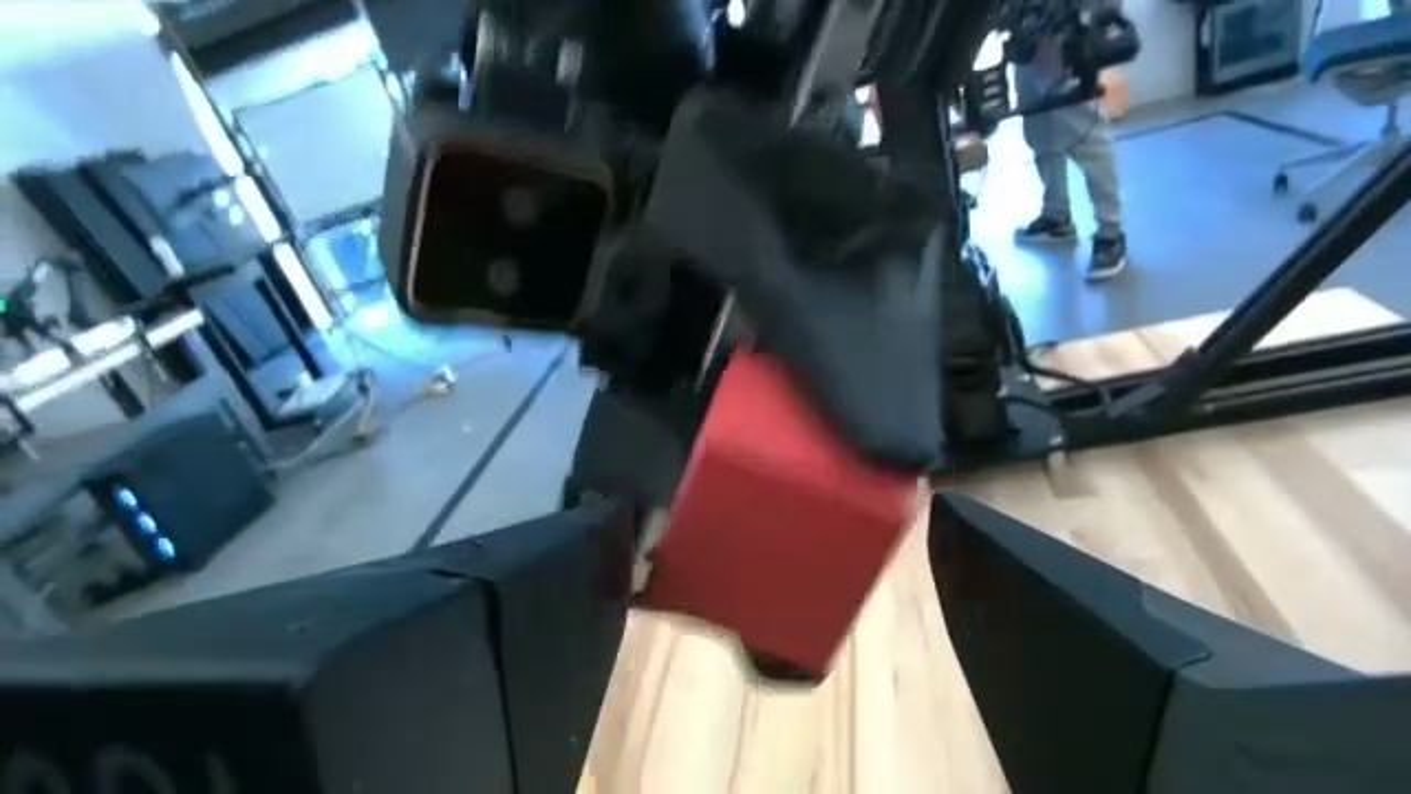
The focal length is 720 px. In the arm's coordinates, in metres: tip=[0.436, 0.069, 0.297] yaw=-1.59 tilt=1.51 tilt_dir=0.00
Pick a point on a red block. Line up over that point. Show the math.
Red block: pixel (777, 530)
Where the gripper would land: (778, 529)
Error right in the image: about 0.001 m
Error up in the image: about -0.011 m
Image right, in the arm's axes = (cos(yaw), sin(yaw)) = (cos(-1.59), sin(-1.59)) = (-0.019, -1.000)
Image up, in the arm's axes = (-sin(yaw), cos(yaw)) = (1.000, -0.019)
Move = error right * image right + error up * image up = 0.001 * (-0.019, -1.000) + (-0.011) * (1.000, -0.019) = (-0.011, -0.001) m
New position = tip + move = (0.436, 0.069) + (-0.011, -0.001) = (0.425, 0.068) m
Distance to move = sqrt((-0.011)^2 + (-0.001)^2) = 0.011 m
Already lined up (within 0.02 m)? 0.011 < 0.02, so yes
